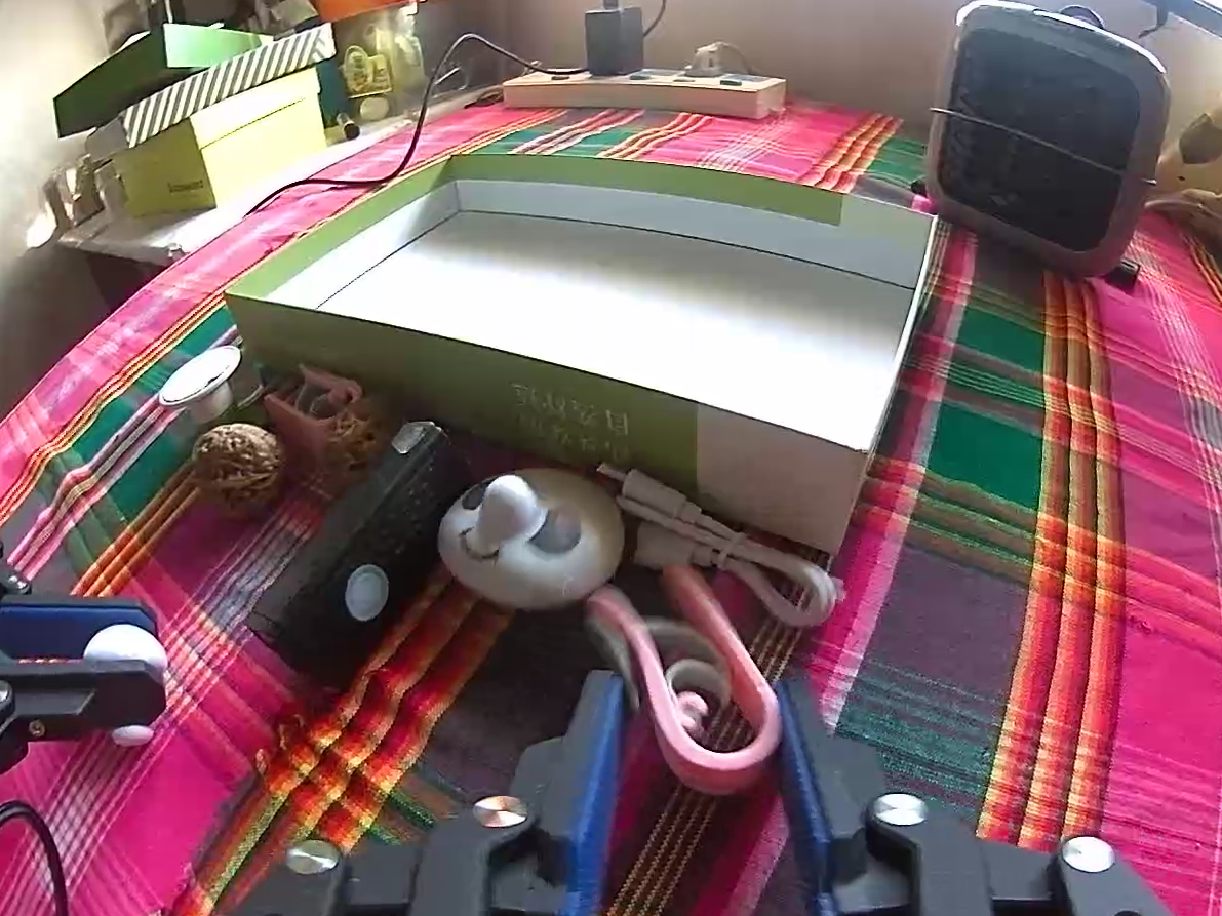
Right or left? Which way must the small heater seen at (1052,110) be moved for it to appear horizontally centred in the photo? left
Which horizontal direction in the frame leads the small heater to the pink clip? left
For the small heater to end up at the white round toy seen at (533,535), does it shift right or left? left
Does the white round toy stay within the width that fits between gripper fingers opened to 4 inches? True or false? true
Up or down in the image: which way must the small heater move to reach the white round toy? down
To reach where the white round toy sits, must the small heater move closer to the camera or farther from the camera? closer
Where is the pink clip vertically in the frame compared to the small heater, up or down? down
